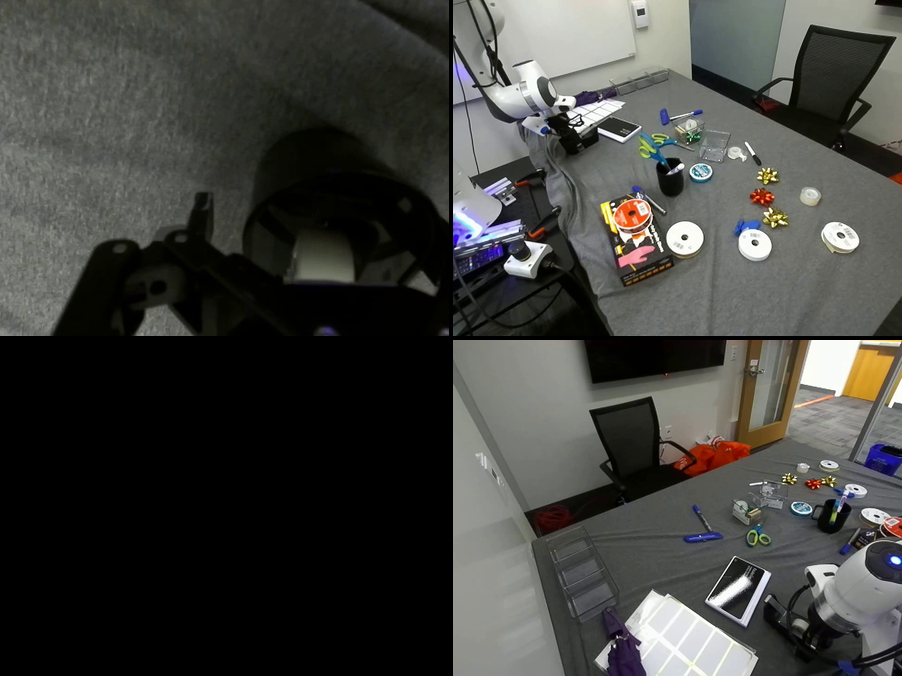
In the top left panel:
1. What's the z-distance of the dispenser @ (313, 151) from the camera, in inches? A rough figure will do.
6 in
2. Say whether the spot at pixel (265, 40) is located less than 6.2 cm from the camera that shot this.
No
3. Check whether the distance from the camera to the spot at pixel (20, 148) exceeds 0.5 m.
No
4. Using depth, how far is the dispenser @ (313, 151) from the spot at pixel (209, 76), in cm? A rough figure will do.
6 cm
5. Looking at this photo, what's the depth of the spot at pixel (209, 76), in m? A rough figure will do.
0.16 m
